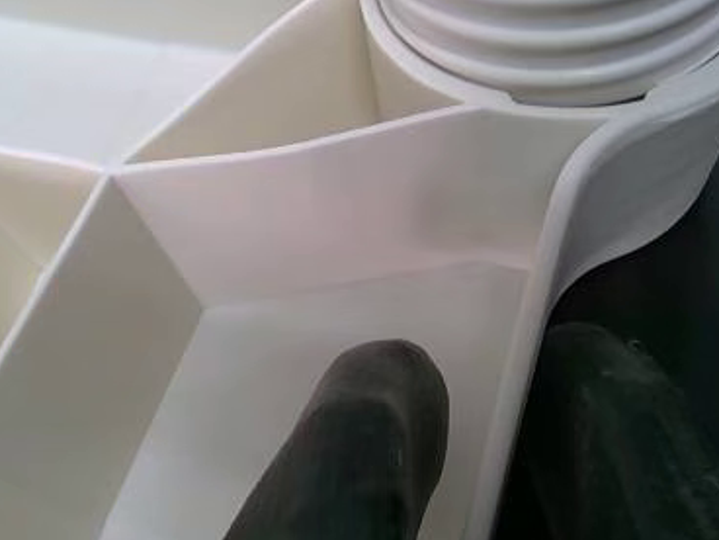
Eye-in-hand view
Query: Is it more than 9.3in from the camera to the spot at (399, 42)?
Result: no
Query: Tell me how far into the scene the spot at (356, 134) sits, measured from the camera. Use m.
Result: 0.109m
